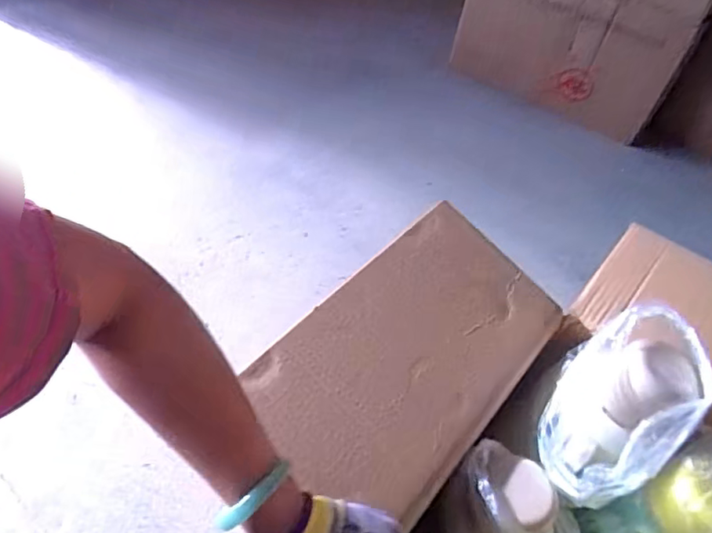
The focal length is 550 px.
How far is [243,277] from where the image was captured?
105.5 cm

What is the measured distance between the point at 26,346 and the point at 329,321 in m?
0.335

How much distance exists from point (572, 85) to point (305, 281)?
34.18 inches

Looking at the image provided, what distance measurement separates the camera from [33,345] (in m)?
0.256

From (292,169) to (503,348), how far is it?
2.767 feet

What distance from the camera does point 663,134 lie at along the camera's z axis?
4.687 feet

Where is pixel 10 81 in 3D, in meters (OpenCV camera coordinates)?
(-1.042, -0.557, 1.613)

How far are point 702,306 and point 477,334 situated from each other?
1.030 feet

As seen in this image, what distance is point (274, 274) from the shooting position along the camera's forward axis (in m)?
1.066

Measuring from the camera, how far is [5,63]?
1585mm

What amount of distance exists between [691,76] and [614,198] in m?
0.429

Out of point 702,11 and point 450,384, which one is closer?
point 450,384

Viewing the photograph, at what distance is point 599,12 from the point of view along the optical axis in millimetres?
1268

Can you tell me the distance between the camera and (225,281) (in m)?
1.043

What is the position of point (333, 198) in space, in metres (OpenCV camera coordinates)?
(-0.050, -0.152, 1.222)

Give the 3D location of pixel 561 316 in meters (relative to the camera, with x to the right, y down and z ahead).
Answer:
(0.249, 0.060, 0.674)

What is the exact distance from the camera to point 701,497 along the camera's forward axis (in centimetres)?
54.6

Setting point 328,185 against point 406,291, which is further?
point 328,185

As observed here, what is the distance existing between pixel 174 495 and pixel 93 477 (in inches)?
4.84

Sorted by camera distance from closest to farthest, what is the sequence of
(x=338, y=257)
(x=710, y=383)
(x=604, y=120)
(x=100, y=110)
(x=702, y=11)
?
(x=710, y=383) → (x=338, y=257) → (x=702, y=11) → (x=604, y=120) → (x=100, y=110)

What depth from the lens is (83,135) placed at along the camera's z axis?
168.1 centimetres

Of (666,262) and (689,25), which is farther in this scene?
(689,25)

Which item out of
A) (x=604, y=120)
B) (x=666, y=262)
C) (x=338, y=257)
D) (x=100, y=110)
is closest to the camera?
(x=666, y=262)
